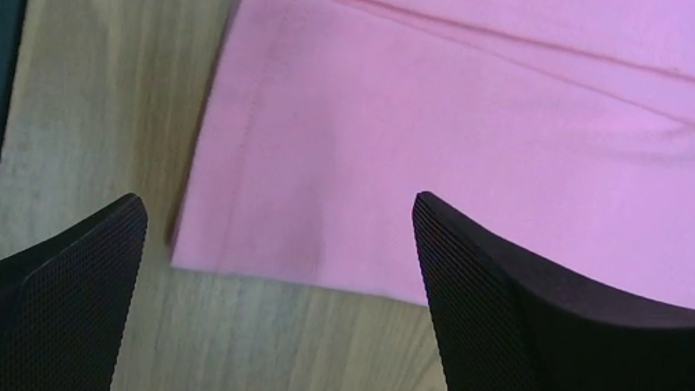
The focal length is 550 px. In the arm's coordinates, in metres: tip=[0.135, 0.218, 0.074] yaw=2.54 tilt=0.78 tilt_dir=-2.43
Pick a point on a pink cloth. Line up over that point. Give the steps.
Pink cloth: at (483, 19)
Where the gripper would land: (246, 169)
Gap right in the image ≈ 0.096 m
Gap up in the image ≈ 0.055 m
Image right, in the arm's axes = (cos(yaw), sin(yaw)) = (cos(2.54), sin(2.54)) = (-0.824, 0.566)
Image up, in the arm's axes = (-sin(yaw), cos(yaw)) = (-0.566, -0.824)
Move = gap right * image right + gap up * image up = 0.096 * (-0.824, 0.566) + 0.055 * (-0.566, -0.824) = (-0.110, 0.009) m
Target = tip + move = (0.135, 0.218) + (-0.110, 0.009) = (0.025, 0.227) m
Length of the move = sqrt((-0.110)^2 + 0.009^2) = 0.110 m
Lined up before moving (within 0.02 m)? 0.110 >= 0.02, so no
